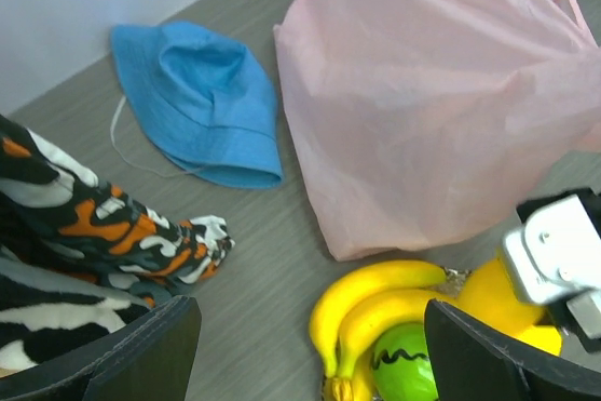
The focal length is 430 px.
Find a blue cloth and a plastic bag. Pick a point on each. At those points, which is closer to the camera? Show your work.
Blue cloth: at (201, 94), depth ≈ 51.2 cm
Plastic bag: at (433, 105), depth ≈ 33.1 cm
Compare the depths: 33.1 < 51.2
Closer to the camera: plastic bag
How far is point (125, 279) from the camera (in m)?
0.431
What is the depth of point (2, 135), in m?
0.175
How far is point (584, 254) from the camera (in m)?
0.212
